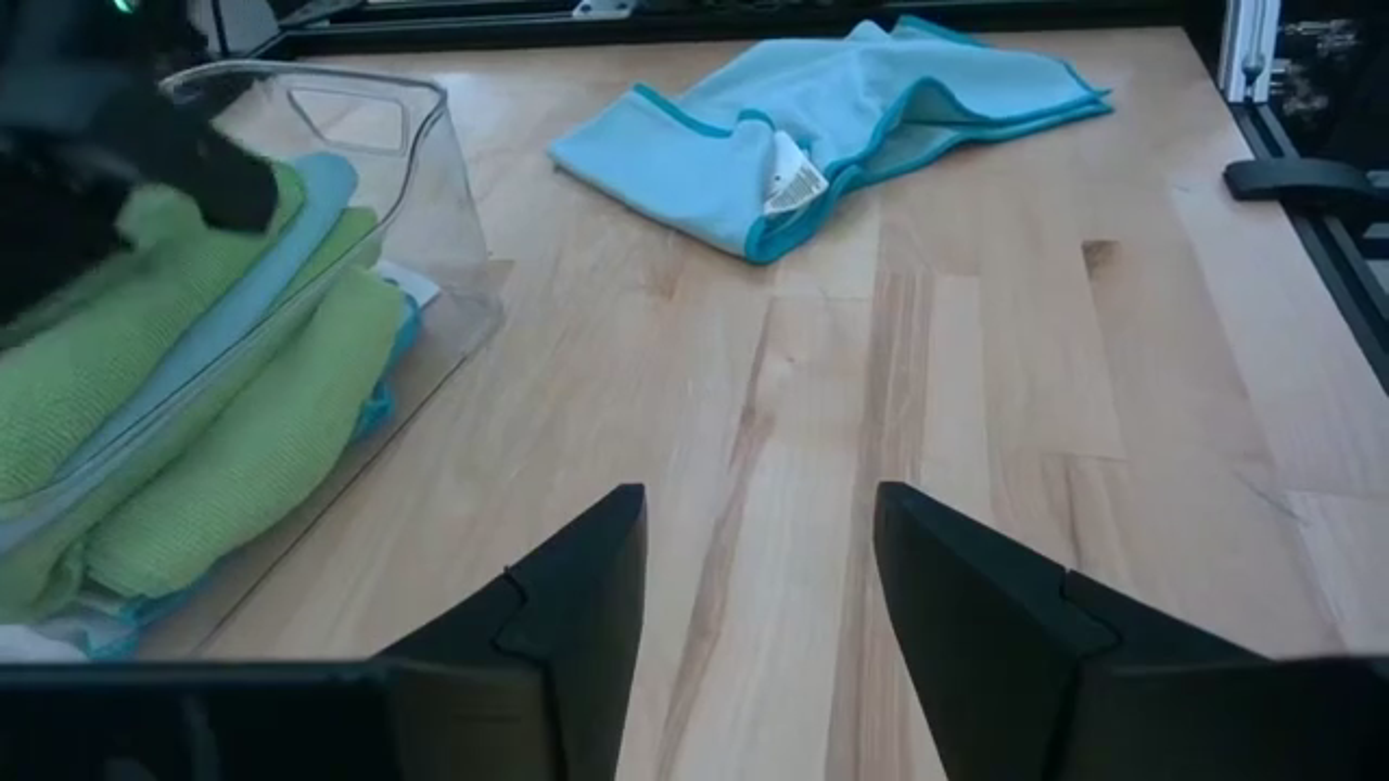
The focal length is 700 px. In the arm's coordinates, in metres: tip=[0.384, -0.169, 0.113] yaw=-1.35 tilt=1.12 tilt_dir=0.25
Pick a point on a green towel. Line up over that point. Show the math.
Green towel: pixel (268, 452)
Where the gripper would land: (768, 767)
Error right in the picture ~ -0.177 m
Error up in the picture ~ 0.103 m
Picture right, in the arm's axes = (cos(yaw), sin(yaw)) = (cos(-1.35), sin(-1.35)) = (0.219, -0.976)
Picture up, in the arm's axes = (-sin(yaw), cos(yaw)) = (0.976, 0.219)
Move = error right * picture right + error up * picture up = -0.177 * (0.219, -0.976) + 0.103 * (0.976, 0.219) = (0.062, 0.195) m
New position = tip + move = (0.384, -0.169) + (0.062, 0.195) = (0.446, 0.026) m
Distance to move = sqrt(0.062**2 + 0.195**2) = 0.205 m
Lined up already (within 0.02 m)? 0.205 >= 0.02, so no
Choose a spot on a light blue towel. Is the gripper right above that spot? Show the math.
Light blue towel: pixel (880, 96)
Where the gripper would land: (768, 767)
Error right in the picture ~ 0.091 m
Error up in the picture ~ 0.354 m
Picture right, in the arm's axes = (cos(yaw), sin(yaw)) = (cos(-1.35), sin(-1.35)) = (0.219, -0.976)
Picture up, in the arm's axes = (-sin(yaw), cos(yaw)) = (0.976, 0.219)
Move = error right * picture right + error up * picture up = 0.091 * (0.219, -0.976) + 0.354 * (0.976, 0.219) = (0.365, -0.011) m
New position = tip + move = (0.384, -0.169) + (0.365, -0.011) = (0.749, -0.180) m
Distance to move = sqrt(0.365**2 + (-0.011)**2) = 0.365 m
Lined up (within 0.02 m)? 0.365 >= 0.02, so no
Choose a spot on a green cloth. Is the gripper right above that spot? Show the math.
Green cloth: pixel (74, 369)
Where the gripper would land: (768, 767)
Error right in the picture ~ -0.200 m
Error up in the picture ~ 0.089 m
Picture right, in the arm's axes = (cos(yaw), sin(yaw)) = (cos(-1.35), sin(-1.35)) = (0.219, -0.976)
Picture up, in the arm's axes = (-sin(yaw), cos(yaw)) = (0.976, 0.219)
Move = error right * picture right + error up * picture up = -0.200 * (0.219, -0.976) + 0.089 * (0.976, 0.219) = (0.043, 0.215) m
New position = tip + move = (0.384, -0.169) + (0.043, 0.215) = (0.427, 0.046) m
Distance to move = sqrt(0.043**2 + 0.215**2) = 0.219 m
Lined up (within 0.02 m)? 0.219 >= 0.02, so no
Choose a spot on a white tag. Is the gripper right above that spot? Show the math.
White tag: pixel (797, 185)
Where the gripper would land: (768, 767)
Error right in the picture ~ 0.033 m
Error up in the picture ~ 0.262 m
Picture right, in the arm's axes = (cos(yaw), sin(yaw)) = (cos(-1.35), sin(-1.35)) = (0.219, -0.976)
Picture up, in the arm's axes = (-sin(yaw), cos(yaw)) = (0.976, 0.219)
Move = error right * picture right + error up * picture up = 0.033 * (0.219, -0.976) + 0.262 * (0.976, 0.219) = (0.263, 0.025) m
New position = tip + move = (0.384, -0.169) + (0.263, 0.025) = (0.647, -0.144) m
Distance to move = sqrt(0.263**2 + 0.025**2) = 0.264 m
Lined up (within 0.02 m)? 0.264 >= 0.02, so no
